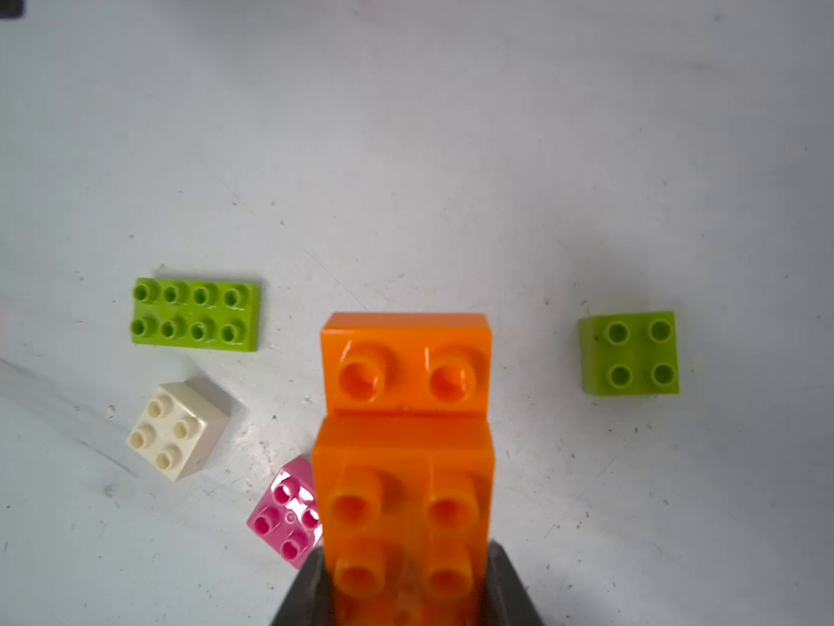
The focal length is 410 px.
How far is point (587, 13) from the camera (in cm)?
19.2
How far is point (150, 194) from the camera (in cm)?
21.5
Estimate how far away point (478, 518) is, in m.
0.071
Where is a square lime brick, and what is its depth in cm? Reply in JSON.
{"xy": [628, 353], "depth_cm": 16.5}
